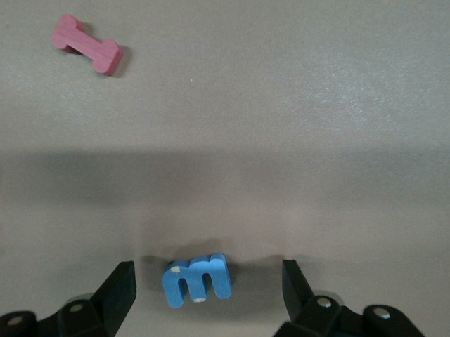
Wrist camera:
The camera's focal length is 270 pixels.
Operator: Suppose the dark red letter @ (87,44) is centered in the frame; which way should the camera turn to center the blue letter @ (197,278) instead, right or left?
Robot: right
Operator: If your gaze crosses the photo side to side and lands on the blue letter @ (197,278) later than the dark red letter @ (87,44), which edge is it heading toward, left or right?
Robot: right
